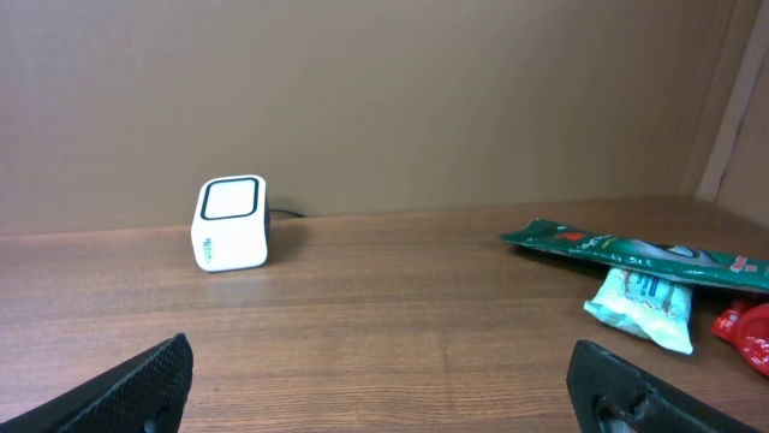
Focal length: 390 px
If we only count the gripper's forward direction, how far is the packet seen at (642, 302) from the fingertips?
Around 22.3 cm forward.
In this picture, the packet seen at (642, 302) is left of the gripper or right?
The answer is right.
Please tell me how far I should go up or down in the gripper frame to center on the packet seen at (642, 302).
It's 15.1 cm down.
